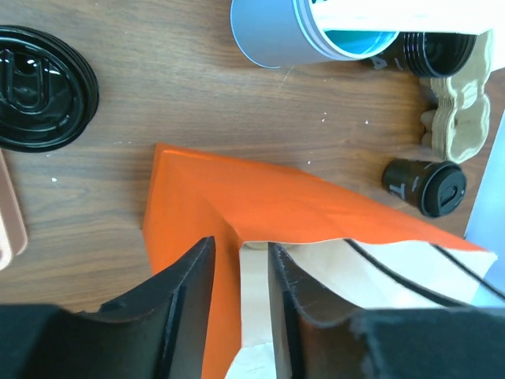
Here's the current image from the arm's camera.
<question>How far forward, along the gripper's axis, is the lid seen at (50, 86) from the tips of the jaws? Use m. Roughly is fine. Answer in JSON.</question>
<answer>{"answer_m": 0.14}</answer>
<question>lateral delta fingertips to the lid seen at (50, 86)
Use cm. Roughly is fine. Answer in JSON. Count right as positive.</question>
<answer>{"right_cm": -15}</answer>
